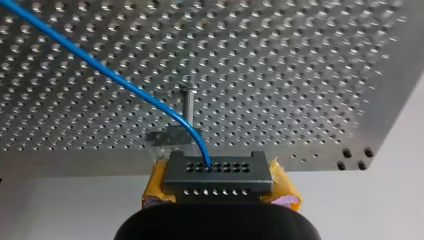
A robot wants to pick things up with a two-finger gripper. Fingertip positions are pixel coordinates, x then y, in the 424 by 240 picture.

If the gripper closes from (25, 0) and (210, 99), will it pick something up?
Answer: Yes

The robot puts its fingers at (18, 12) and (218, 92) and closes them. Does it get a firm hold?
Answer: Yes

